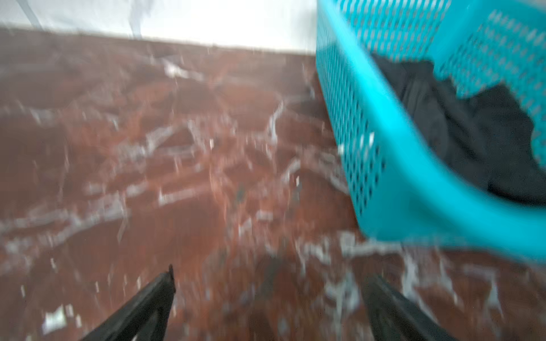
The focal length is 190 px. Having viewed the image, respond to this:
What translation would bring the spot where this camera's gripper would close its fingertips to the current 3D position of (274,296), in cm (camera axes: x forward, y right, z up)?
(4.0, 0.7, -3.2)

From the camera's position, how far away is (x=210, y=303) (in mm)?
130

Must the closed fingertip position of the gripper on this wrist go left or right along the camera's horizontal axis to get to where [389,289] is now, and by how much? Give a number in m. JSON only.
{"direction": "right", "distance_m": 0.050}

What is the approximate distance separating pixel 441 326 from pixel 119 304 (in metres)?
0.218

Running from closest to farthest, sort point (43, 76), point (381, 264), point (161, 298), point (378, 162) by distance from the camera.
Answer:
point (161, 298), point (378, 162), point (381, 264), point (43, 76)

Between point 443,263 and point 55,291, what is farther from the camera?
point 443,263

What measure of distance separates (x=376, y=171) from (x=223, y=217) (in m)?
0.121

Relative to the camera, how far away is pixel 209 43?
14.17 inches

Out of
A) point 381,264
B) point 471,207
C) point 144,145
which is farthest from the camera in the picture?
point 144,145

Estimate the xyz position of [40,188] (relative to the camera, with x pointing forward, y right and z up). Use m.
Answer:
(0.171, -0.202, -0.014)

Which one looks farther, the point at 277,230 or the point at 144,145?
the point at 144,145

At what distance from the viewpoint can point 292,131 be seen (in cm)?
23.4

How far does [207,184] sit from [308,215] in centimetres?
9.8

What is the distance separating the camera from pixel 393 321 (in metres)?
0.072

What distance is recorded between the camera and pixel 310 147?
0.220 metres

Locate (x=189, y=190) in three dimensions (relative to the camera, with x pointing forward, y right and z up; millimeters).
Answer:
(179, -71, -16)

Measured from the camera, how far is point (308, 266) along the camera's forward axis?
0.147 metres

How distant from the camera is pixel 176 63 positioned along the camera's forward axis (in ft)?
1.021

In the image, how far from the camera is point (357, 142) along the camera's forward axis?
0.150 metres

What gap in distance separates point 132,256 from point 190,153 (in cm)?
10.0

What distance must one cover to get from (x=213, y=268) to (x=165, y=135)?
0.490 feet

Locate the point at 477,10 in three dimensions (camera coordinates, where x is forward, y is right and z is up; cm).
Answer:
(25.9, 28.4, 20.3)

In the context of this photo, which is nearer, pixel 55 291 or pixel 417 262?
pixel 55 291

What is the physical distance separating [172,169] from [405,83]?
9.81 inches

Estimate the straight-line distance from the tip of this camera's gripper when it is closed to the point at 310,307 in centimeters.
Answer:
6.2

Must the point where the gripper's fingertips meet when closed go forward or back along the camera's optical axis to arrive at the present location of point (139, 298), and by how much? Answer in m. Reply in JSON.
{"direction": "back", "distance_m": 0.020}

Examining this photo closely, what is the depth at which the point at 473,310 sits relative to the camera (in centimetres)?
13.7
